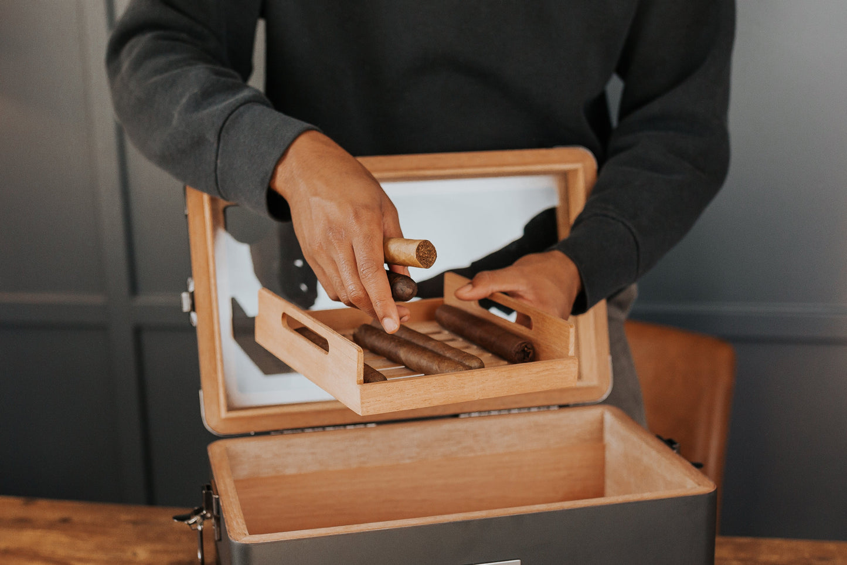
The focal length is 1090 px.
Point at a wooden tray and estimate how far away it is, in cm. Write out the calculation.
Position in the image: (405, 379)
Edge pixels: (256, 338), (576, 361)
Apparent size = √((576 - 256)² + (361 - 338)²) = 321 px
Real size ≈ 23.5 cm
Depth = focal length · real size / apparent size = 1090 · 23.5 / 321 = 79.8 cm
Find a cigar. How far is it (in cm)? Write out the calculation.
Position in the image: (405, 351)
Edge pixels: (353, 332), (466, 370)
Apparent size = √((466 - 353)² + (370 - 332)²) = 119 px
Real size ≈ 9.0 cm
Depth = focal length · real size / apparent size = 1090 · 9.0 / 119 = 82.4 cm
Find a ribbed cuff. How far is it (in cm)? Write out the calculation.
Position in the image: (255, 156)
Edge pixels: (248, 207), (261, 104)
Apparent size = √((261 - 248)² + (207 - 104)²) = 104 px
Real size ≈ 7.9 cm
Depth = focal length · real size / apparent size = 1090 · 7.9 / 104 = 82.8 cm
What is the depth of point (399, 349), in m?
0.835
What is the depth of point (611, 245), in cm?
96.0
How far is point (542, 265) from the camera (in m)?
0.922
